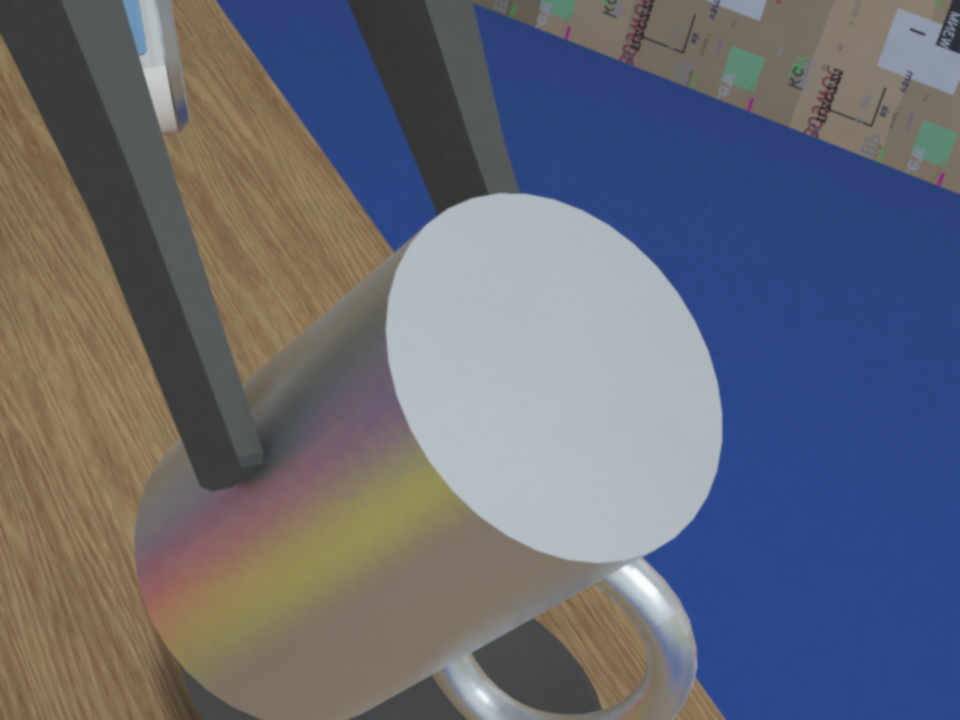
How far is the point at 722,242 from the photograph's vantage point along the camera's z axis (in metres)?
3.307

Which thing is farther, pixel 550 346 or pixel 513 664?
pixel 513 664

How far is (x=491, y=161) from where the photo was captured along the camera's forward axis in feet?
1.625

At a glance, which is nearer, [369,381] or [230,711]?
[369,381]

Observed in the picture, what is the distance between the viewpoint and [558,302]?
42.7 cm

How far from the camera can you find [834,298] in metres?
3.238

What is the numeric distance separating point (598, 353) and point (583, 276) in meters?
0.016

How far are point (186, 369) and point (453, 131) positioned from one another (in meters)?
0.093

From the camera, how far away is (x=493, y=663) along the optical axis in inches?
37.97

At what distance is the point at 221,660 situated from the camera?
47.3cm

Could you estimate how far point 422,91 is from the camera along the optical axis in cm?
50.6

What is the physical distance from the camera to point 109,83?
0.448 meters

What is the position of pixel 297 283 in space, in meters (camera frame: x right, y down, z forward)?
(-0.100, -0.042, 1.233)

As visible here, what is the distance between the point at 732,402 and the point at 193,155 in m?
1.643

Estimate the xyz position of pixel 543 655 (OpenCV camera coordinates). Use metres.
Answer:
(0.027, 0.126, 0.962)

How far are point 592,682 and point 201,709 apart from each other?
0.197 meters
